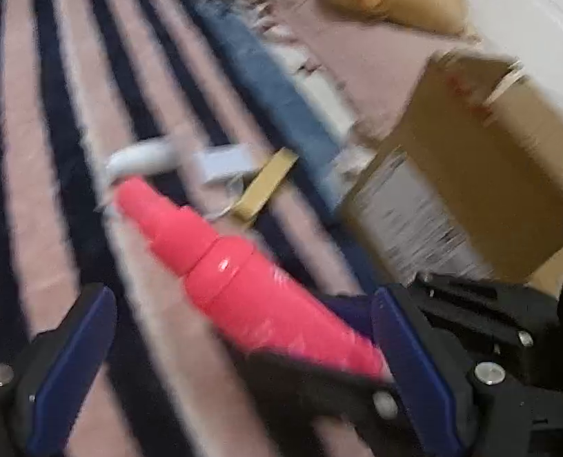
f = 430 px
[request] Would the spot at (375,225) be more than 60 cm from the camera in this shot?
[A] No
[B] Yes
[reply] [A]
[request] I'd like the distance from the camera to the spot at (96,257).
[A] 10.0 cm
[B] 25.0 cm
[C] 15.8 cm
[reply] [B]
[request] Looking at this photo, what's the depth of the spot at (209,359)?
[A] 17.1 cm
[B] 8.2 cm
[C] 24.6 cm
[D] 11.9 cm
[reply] [C]
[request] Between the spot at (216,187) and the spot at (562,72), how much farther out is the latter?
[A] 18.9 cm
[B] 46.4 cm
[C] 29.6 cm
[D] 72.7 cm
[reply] [C]
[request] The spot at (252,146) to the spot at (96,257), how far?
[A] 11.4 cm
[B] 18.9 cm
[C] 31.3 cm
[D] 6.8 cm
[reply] [B]
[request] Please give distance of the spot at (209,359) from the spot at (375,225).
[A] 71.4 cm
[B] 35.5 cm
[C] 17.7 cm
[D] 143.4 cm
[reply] [C]
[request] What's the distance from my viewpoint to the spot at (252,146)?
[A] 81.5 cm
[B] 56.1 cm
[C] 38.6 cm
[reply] [C]
